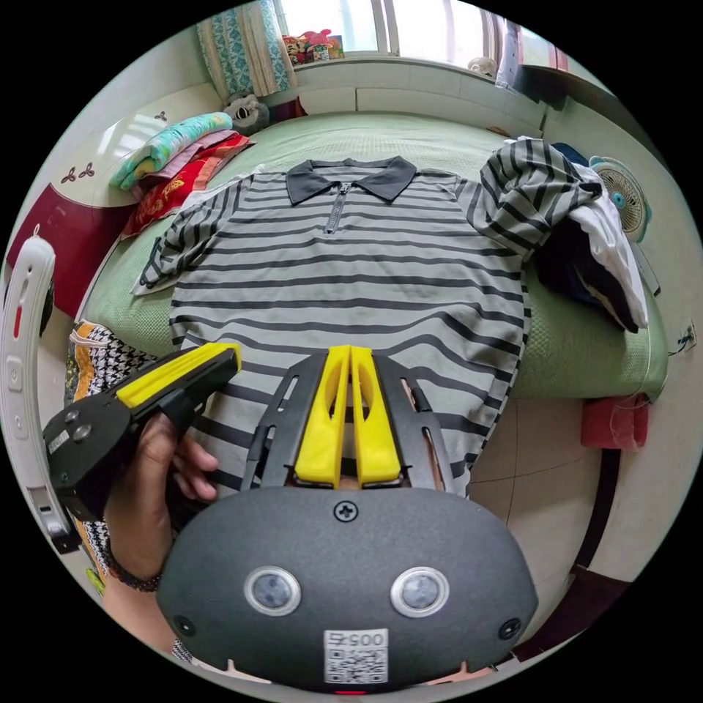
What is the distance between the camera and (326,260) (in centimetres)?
26.7

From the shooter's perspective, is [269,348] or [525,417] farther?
[525,417]

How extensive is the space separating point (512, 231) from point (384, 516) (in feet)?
1.131

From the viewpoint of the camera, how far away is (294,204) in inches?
12.60

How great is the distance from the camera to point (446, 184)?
0.308 meters

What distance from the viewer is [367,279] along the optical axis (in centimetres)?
25.0

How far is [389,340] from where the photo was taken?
0.704 ft

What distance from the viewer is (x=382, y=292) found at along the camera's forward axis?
0.793 feet

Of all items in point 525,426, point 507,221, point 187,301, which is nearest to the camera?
point 507,221

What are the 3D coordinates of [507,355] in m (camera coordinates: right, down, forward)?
(0.193, -0.002, 0.213)

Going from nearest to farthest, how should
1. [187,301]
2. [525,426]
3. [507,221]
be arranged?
1. [507,221]
2. [187,301]
3. [525,426]

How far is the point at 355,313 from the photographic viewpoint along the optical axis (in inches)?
9.40

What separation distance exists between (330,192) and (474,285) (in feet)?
1.039

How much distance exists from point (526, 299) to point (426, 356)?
185 mm

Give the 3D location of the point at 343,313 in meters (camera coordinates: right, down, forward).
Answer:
(-0.010, -0.053, 0.241)

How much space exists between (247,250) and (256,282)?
81mm

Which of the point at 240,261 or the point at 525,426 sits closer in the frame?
the point at 240,261

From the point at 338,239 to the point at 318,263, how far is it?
54mm

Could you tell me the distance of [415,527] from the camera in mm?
40

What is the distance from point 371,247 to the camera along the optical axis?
0.267m

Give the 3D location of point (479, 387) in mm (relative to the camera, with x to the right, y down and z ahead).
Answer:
(135, 32, 193)

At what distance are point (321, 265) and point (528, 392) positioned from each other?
36.3cm

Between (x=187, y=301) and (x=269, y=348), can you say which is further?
(x=187, y=301)
